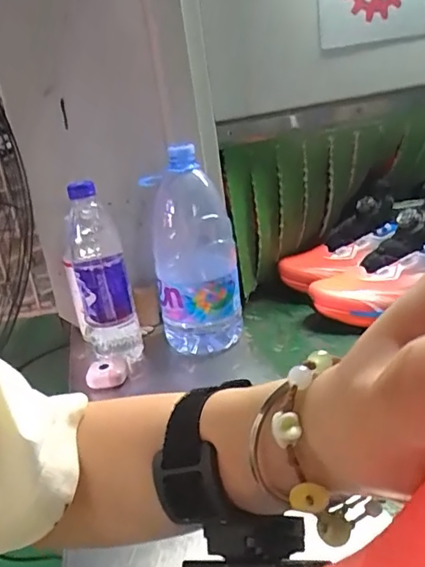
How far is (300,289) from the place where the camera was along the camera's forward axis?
2.586ft

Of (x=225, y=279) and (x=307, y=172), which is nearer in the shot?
(x=225, y=279)

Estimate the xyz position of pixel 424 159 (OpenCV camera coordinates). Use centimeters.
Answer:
(32.0, -18.6, 80.8)

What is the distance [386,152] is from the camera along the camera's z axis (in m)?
0.797

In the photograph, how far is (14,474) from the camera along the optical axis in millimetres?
229

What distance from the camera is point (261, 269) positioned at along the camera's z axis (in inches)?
32.13

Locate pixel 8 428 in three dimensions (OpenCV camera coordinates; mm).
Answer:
(-93, 66, 227)

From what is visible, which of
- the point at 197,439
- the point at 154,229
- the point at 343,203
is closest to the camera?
the point at 197,439

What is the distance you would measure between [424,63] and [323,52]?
146mm

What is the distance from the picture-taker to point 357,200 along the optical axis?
784mm

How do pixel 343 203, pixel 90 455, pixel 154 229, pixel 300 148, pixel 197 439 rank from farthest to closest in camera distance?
pixel 343 203 > pixel 300 148 > pixel 154 229 > pixel 90 455 > pixel 197 439

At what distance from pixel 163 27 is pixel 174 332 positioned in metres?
0.367

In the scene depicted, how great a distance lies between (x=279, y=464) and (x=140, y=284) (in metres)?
0.562

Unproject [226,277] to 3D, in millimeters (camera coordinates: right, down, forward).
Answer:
(16, -6, 614)

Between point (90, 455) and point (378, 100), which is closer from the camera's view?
point (90, 455)

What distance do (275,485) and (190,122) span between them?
56.5 cm

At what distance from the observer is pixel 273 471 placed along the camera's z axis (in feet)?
0.608

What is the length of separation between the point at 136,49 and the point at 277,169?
0.816 feet

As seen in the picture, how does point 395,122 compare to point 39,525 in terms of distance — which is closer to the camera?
point 39,525

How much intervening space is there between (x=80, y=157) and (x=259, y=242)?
0.286 m

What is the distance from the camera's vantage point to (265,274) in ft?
2.701

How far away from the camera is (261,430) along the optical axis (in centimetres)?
18.4

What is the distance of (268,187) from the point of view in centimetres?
76.7
